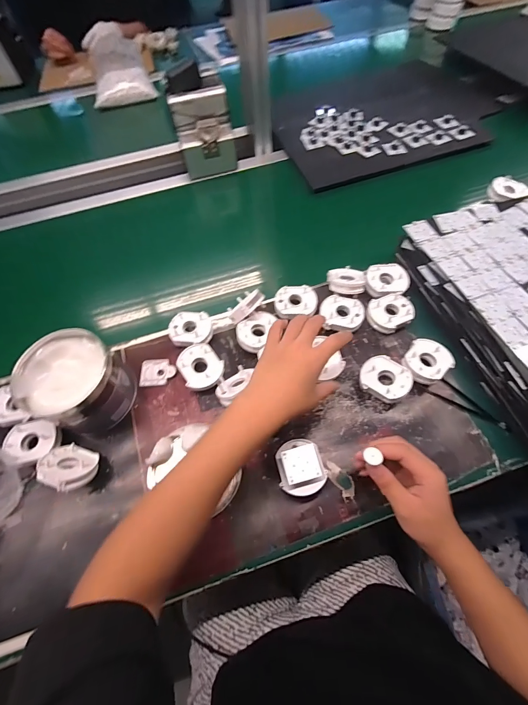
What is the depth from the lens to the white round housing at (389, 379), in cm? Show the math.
Edge pixels: (362, 366), (410, 391)
Physical size across the view ≈ 8.3 cm
Size in the image = √((410 - 362)² + (391 - 366)²) = 54 px
Focal length ≈ 320 px
Distance = focal length · physical size / size in the image = 320 · 8.3 / 54 = 49.2 cm
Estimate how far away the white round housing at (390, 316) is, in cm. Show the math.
Edge pixels: (365, 314), (415, 314)
Physical size across the view ≈ 8.4 cm
Size in the image = 415 - 365 = 50 px
Distance = focal length · physical size / size in the image = 320 · 8.4 / 50 = 53.8 cm
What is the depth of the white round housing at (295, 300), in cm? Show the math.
Edge pixels: (273, 302), (318, 302)
Physical size across the view ≈ 7.8 cm
Size in the image = 318 - 273 = 45 px
Distance = focal length · physical size / size in the image = 320 · 7.8 / 45 = 55.5 cm
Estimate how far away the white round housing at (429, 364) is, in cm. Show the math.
Edge pixels: (411, 343), (443, 377)
Physical size across the view ≈ 7.3 cm
Size in the image = √((443 - 411)² + (377 - 343)²) = 47 px
Distance = focal length · physical size / size in the image = 320 · 7.3 / 47 = 49.7 cm
